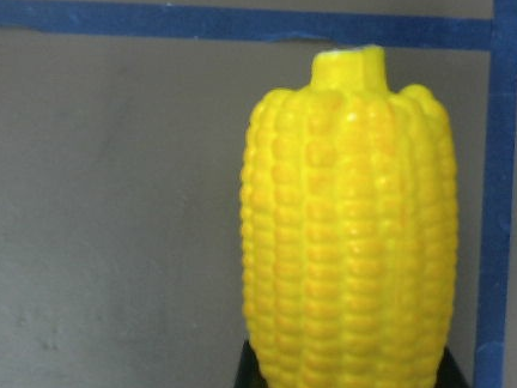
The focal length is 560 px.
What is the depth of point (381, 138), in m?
0.118
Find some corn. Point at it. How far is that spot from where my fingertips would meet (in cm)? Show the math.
Where the fingertips would meet: at (343, 372), depth ≈ 16.0 cm
Corn: at (348, 191), depth ≈ 11.6 cm
Ahead = object depth - fingertip depth = 11.6 - 16.0 = -4.4 cm
Right of the fingertips ≈ -0.2 cm
Down from the fingertips ≈ -5.4 cm
Straight-line distance = √(ahead² + right² + down²) = √((-4.4)² + (-0.2)² + (-5.4)²) = 7.0 cm
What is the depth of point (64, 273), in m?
0.173
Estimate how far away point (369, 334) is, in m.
0.119
